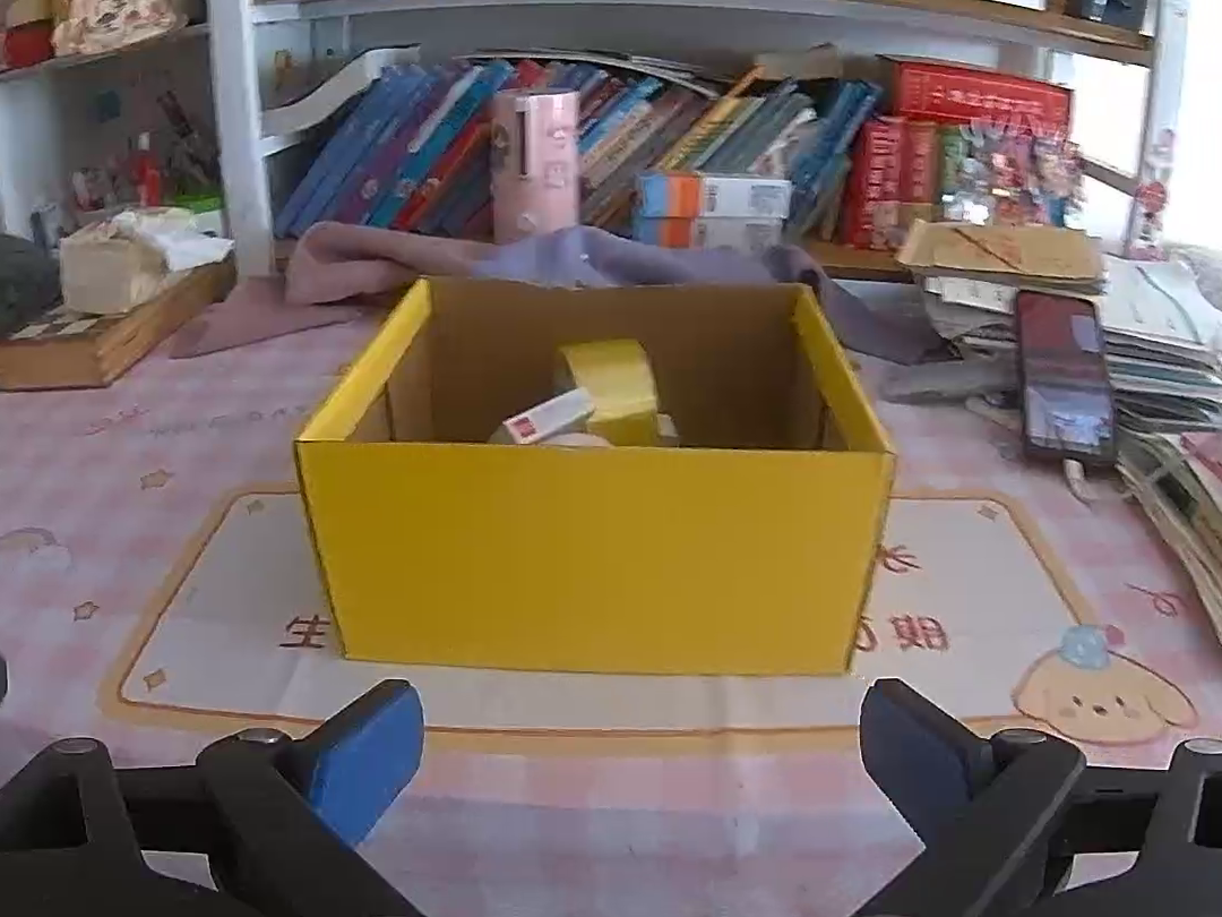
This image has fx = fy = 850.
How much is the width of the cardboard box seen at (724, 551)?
24.0 cm
